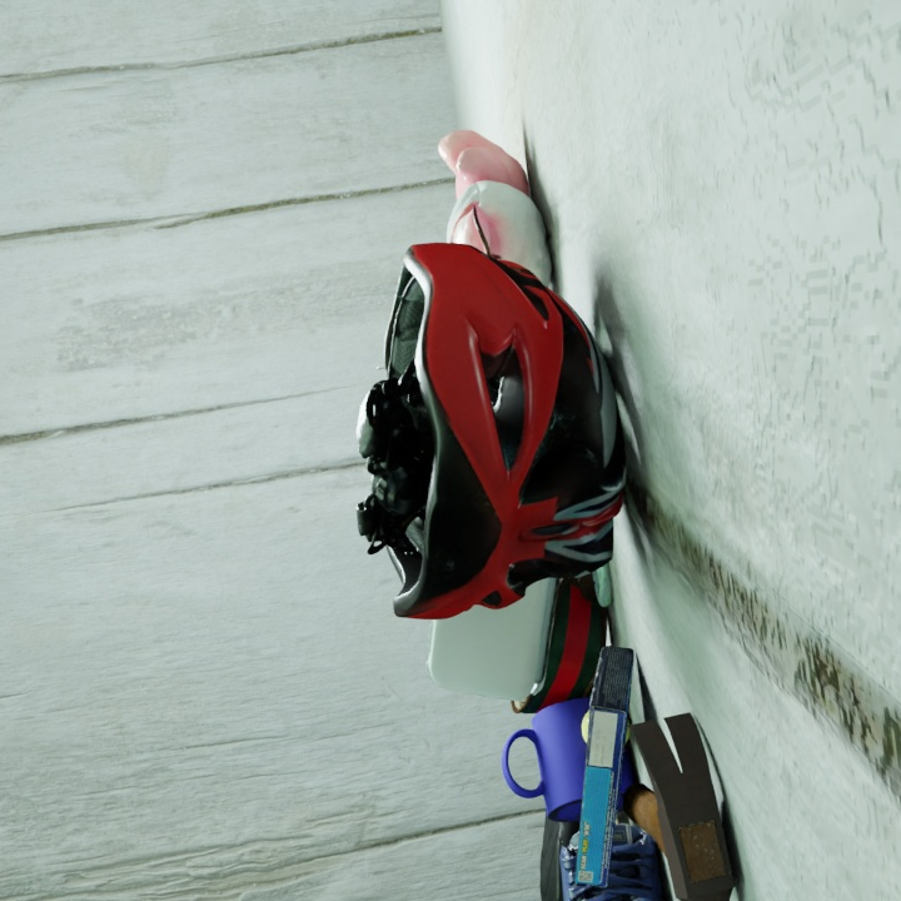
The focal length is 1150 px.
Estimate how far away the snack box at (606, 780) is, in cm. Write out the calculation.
Opposite edges: (615, 646), (588, 886)
Real size ≈ 17.1 cm
Apparent size = √((615 - 588)² + (886 - 646)²) = 242 px
Distance from the camera = focal length × real size / apparent size = 1150 × 17.1 / 242 = 81.3 cm
